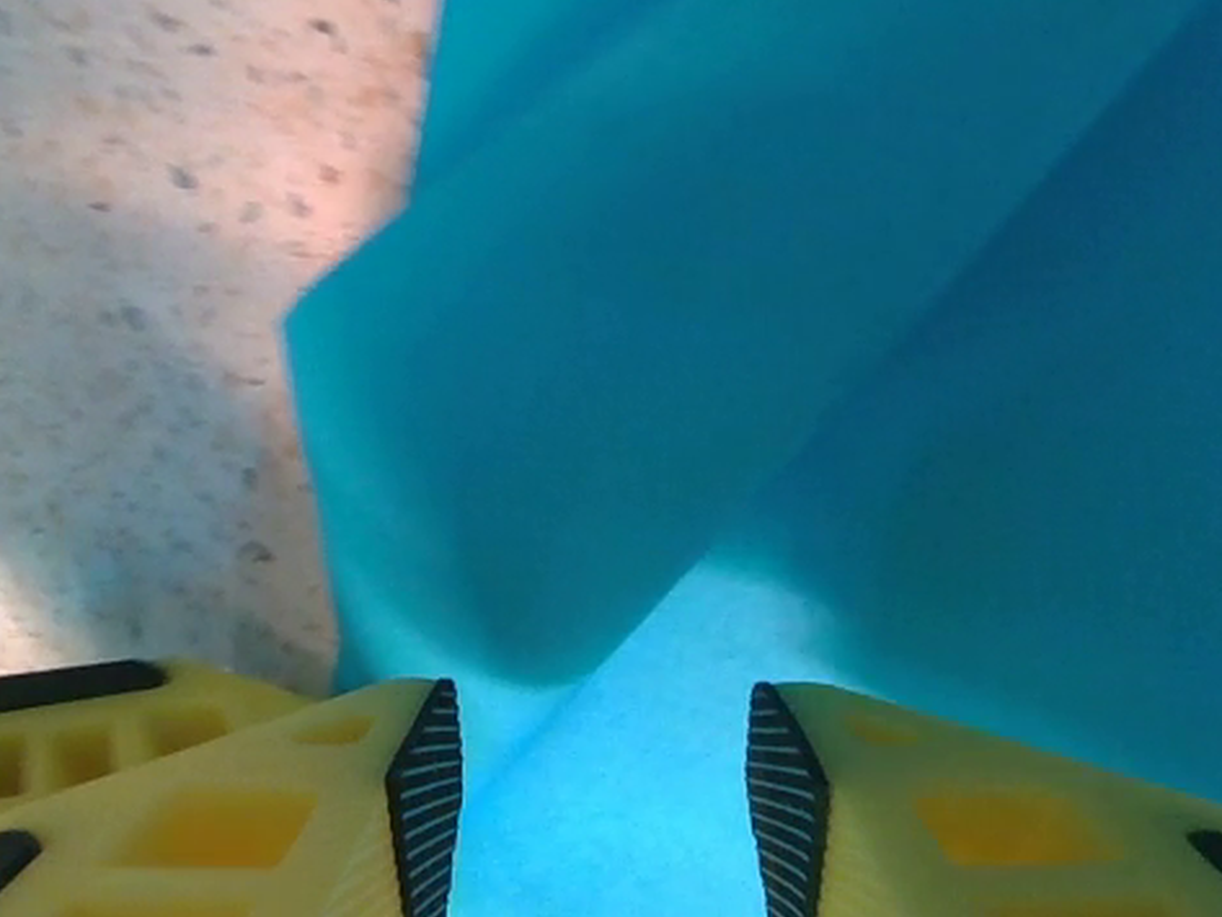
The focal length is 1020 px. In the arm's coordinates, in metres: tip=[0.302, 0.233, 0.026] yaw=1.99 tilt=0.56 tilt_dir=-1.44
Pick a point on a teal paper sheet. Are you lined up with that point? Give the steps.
Teal paper sheet: at (892, 264)
Where the gripper would land: (677, 648)
Offset right in the image ≈ 0.020 m
Offset up in the image ≈ 0.044 m
Image right, in the arm's axes = (cos(yaw), sin(yaw)) = (cos(1.99), sin(1.99)) = (-0.407, 0.913)
Image up, in the arm's axes = (-sin(yaw), cos(yaw)) = (-0.913, -0.407)
Move = offset right * image right + offset up * image up = 0.020 * (-0.407, 0.913) + 0.044 * (-0.913, -0.407) = (-0.048, 0.000) m
New position = tip + move = (0.302, 0.233) + (-0.048, 0.000) = (0.254, 0.233) m
Distance to move = sqrt((-0.048)^2 + 0.000^2) = 0.048 m
Lined up (within 0.02 m)? 0.048 >= 0.02, so no
